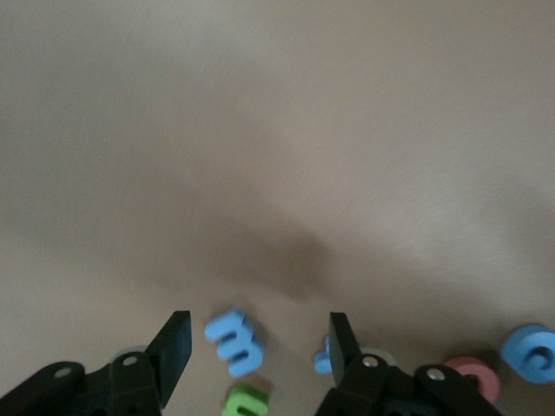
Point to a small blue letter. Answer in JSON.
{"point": [323, 360]}
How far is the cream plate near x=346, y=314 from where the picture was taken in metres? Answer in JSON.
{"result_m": null}
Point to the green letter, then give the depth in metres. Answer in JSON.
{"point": [245, 402], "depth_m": 0.200}
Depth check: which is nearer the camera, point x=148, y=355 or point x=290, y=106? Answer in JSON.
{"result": "point x=148, y=355"}
